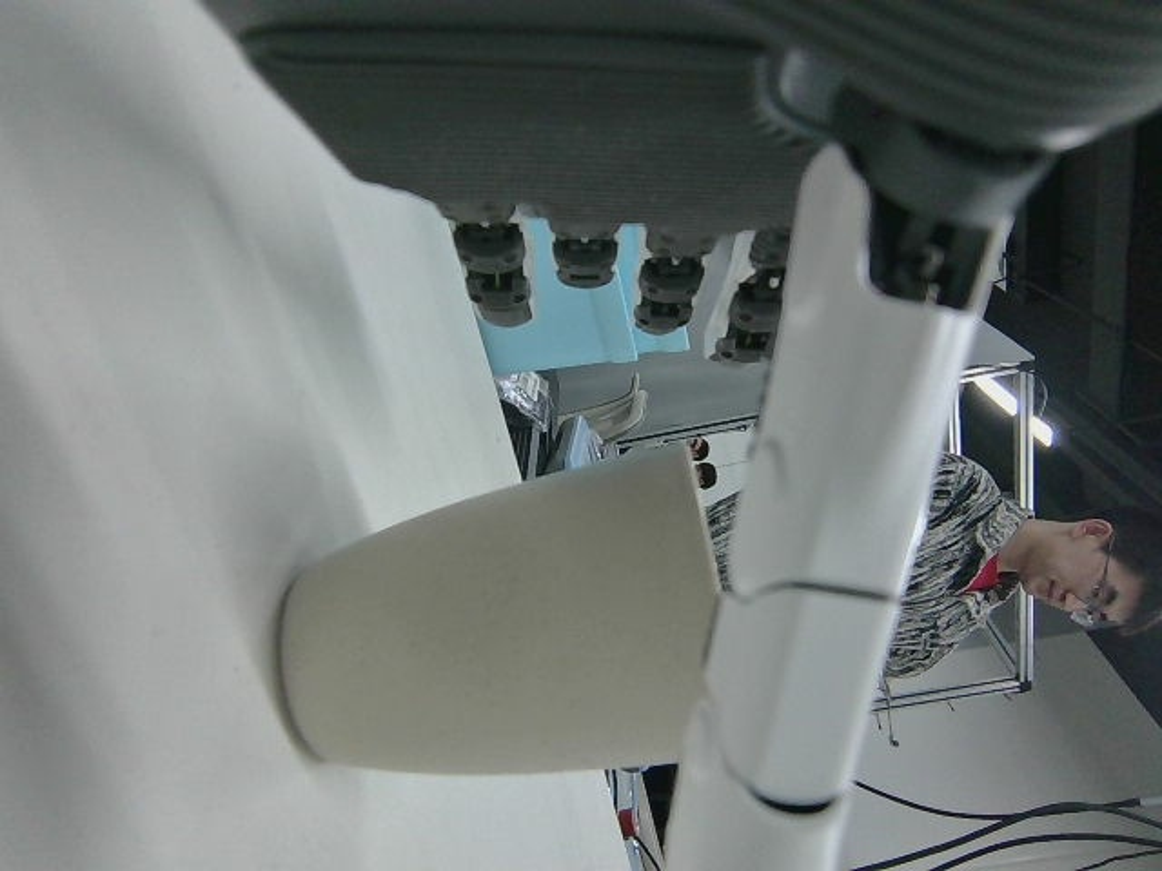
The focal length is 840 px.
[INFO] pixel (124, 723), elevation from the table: 0 in
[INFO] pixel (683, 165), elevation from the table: 4 in
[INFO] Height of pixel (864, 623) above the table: 5 in
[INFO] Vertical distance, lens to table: 4 in
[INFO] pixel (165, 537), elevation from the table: 0 in
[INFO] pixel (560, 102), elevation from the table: 4 in
